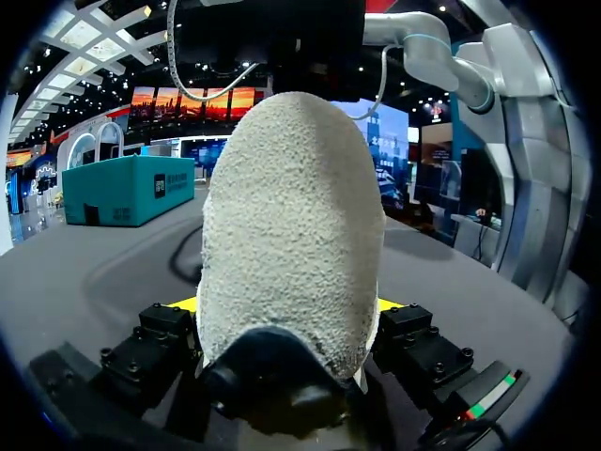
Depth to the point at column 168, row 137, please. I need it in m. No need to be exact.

4.33 m

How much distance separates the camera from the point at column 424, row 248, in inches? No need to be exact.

12 in

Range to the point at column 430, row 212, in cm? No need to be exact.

345 cm

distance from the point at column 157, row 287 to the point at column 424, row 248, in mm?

392 mm

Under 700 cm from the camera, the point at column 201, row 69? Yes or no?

yes

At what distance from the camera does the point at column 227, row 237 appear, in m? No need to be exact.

0.05 m

